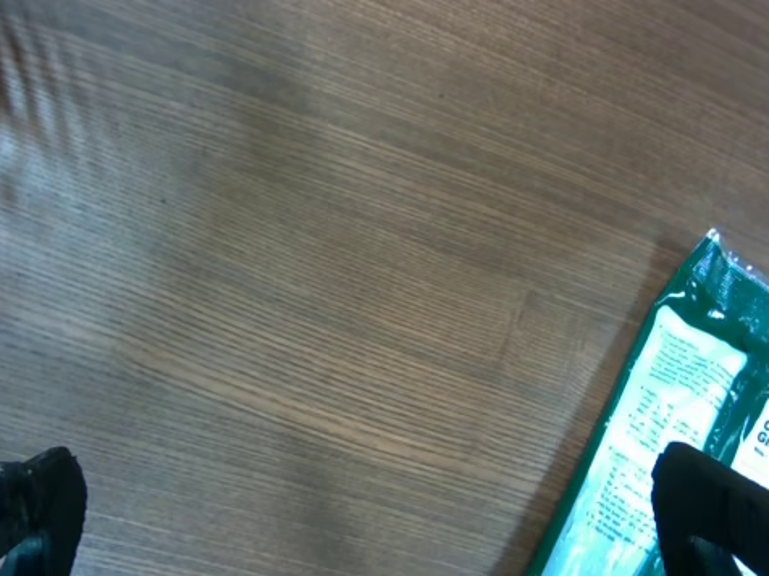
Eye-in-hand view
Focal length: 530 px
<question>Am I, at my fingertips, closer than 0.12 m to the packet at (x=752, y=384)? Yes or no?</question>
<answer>No</answer>
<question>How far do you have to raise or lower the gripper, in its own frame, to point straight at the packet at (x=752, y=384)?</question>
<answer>Down by 0.088 m</answer>
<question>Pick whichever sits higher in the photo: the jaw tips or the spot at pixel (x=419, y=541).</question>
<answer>The jaw tips</answer>
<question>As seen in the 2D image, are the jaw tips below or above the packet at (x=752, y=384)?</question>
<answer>Below</answer>
